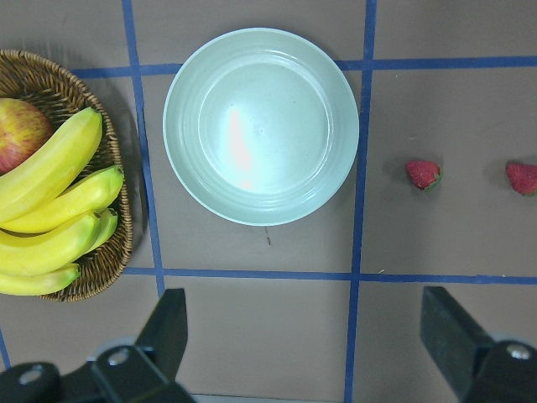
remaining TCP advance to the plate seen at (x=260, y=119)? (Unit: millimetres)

270 millimetres.

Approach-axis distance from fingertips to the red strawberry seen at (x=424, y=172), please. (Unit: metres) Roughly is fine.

0.25 metres.

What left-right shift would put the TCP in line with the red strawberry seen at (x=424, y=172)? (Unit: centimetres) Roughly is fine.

13 centimetres to the right.

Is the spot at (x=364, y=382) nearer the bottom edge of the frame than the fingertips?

Yes.

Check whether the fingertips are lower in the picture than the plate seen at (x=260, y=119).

Yes.

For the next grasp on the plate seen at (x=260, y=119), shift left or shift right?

Left.

